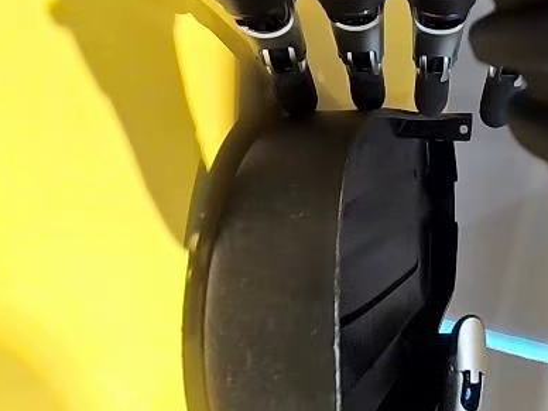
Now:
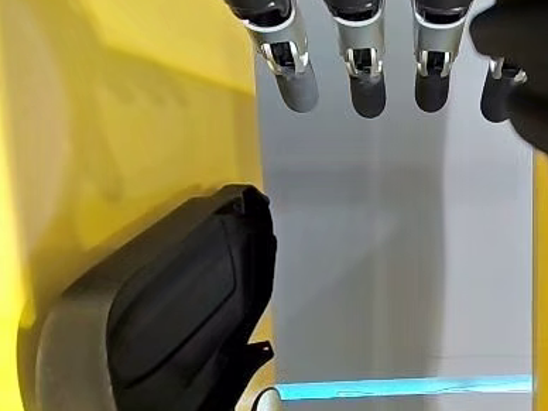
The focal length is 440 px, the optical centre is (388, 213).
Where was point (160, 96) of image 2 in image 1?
out of view
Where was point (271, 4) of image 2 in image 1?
on the gripper
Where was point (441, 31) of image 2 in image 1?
moved
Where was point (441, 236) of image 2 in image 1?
out of view
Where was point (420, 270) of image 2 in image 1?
out of view
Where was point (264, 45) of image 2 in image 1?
on the gripper
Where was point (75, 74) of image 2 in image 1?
out of view
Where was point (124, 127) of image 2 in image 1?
out of view
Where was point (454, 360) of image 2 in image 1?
out of view
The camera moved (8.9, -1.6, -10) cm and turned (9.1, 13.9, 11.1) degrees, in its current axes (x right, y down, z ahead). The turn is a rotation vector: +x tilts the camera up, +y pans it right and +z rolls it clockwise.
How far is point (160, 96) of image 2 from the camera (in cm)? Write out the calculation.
Match in image 1: out of view, so can't triangulate
Estimated depth: about 31.2 cm
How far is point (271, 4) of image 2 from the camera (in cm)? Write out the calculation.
Match in image 1: it moves with the camera, so can't triangulate
Estimated depth: about 11.9 cm
